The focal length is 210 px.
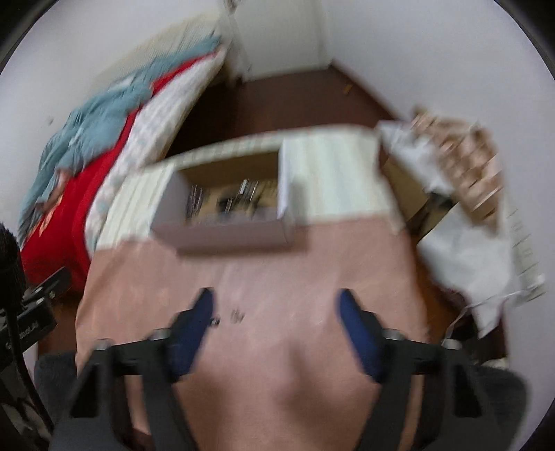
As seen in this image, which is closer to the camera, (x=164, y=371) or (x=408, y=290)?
(x=164, y=371)

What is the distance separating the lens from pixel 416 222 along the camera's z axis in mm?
613

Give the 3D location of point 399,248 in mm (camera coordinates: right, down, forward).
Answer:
(160, 16, 244)

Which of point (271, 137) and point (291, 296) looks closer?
point (291, 296)

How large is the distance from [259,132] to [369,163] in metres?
1.039

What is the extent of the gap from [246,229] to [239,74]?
2333 mm

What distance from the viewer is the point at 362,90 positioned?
131.6 centimetres

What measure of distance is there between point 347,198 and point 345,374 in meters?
0.230

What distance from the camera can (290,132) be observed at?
1.146 m

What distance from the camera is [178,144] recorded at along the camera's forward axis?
134.9 cm

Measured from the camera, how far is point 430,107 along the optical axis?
62.8 cm

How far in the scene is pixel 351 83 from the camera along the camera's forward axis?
4.654 feet

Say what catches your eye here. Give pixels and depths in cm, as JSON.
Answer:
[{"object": "desk", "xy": [312, 263], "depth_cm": 25.6}]

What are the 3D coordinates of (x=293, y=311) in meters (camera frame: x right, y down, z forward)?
(0.020, 0.085, 0.232)

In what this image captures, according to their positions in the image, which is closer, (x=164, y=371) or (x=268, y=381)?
(x=164, y=371)

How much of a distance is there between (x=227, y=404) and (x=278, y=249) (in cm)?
20.8

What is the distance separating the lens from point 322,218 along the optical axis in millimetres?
285

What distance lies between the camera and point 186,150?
1.273 metres
